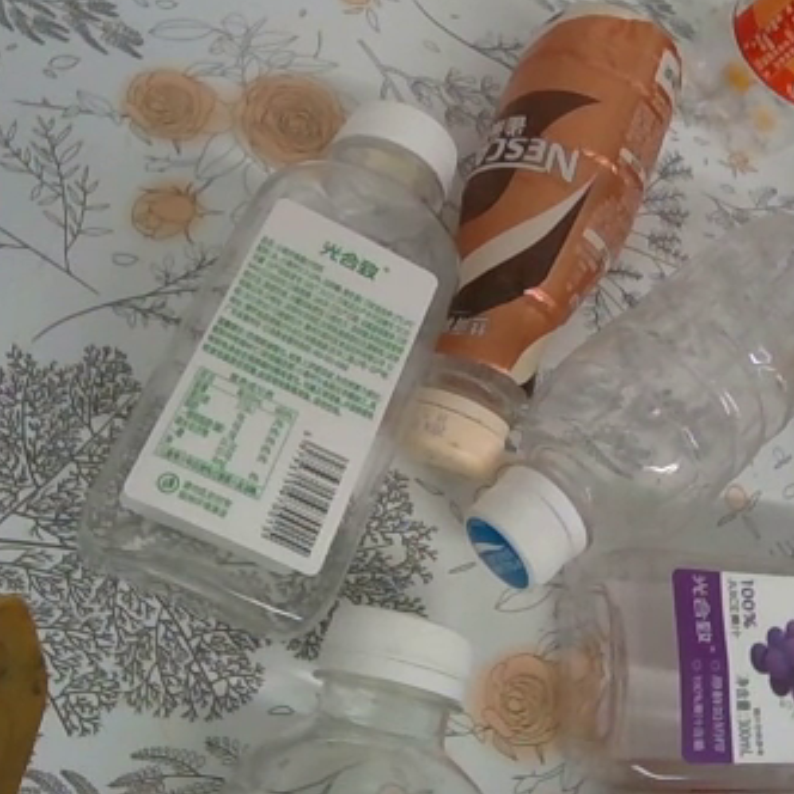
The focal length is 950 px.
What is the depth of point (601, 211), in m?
0.298
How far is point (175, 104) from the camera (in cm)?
31.2
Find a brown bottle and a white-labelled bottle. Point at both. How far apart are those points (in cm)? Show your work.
Brown bottle: at (587, 106), depth ≈ 30.5 cm
White-labelled bottle: at (230, 496), depth ≈ 23.2 cm
Difference in the image plane ≈ 14.6 cm
Depth difference = 30.5 - 23.2 = 7.3 cm
Distance = √(difference in the image plane² + depth difference²) = √(14.6² + 7.3²) = 16.3 cm
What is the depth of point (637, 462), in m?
0.270
